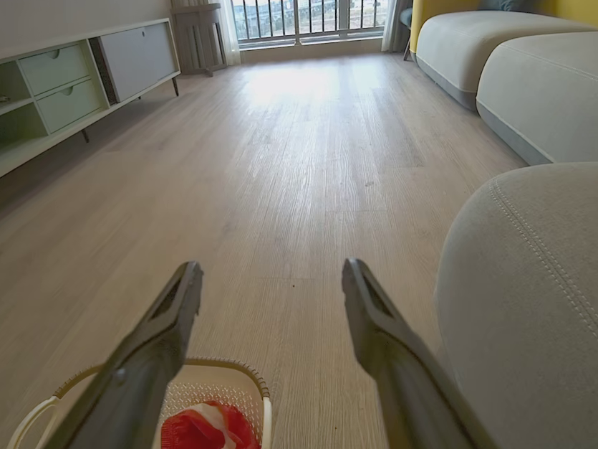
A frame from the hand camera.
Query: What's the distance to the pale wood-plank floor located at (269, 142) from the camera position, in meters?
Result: The depth is 1.633 meters.
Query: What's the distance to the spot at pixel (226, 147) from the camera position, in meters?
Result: The depth is 1.630 meters.
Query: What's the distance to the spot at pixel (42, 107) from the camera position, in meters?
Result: The depth is 1.331 meters.
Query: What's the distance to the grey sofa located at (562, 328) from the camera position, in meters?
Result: The depth is 0.302 meters.
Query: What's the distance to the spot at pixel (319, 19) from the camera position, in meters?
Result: The depth is 3.548 meters.
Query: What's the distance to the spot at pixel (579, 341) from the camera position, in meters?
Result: The depth is 0.285 meters.
